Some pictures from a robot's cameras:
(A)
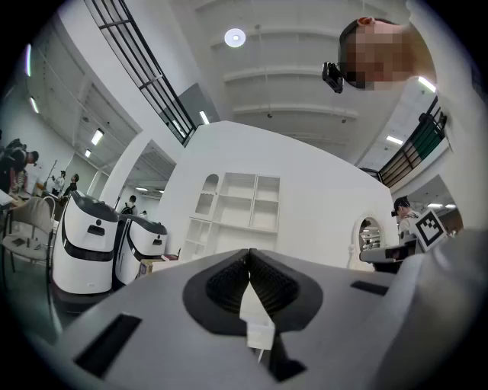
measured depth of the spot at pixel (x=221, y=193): 1.4 m
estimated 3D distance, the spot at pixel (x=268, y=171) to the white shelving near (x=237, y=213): 0.8 m
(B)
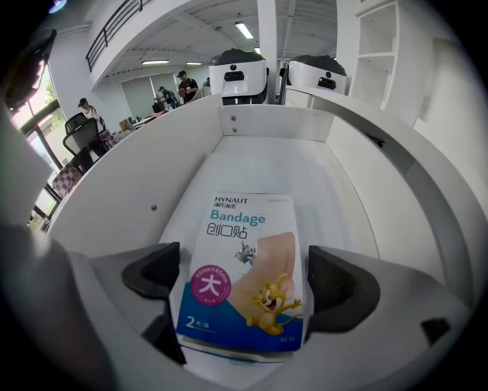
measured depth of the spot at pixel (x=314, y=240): 0.1 m
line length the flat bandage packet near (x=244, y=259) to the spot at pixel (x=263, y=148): 0.2 m
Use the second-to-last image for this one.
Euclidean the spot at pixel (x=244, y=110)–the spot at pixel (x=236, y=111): 0.5 m
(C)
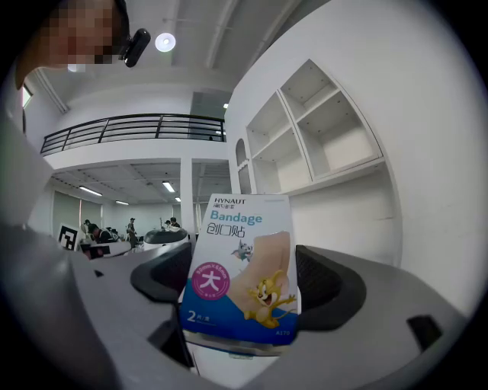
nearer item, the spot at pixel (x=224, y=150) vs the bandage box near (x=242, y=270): the bandage box near (x=242, y=270)
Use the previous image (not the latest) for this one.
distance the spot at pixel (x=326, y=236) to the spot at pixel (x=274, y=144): 0.2 m
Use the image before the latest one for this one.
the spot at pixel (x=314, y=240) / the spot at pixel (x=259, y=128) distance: 0.3 m
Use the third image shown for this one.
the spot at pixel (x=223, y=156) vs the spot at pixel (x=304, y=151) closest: the spot at pixel (x=304, y=151)
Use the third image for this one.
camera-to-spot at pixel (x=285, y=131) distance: 0.6 m
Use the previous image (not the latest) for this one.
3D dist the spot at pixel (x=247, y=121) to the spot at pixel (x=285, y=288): 0.3 m
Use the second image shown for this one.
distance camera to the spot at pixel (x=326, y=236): 0.1 m
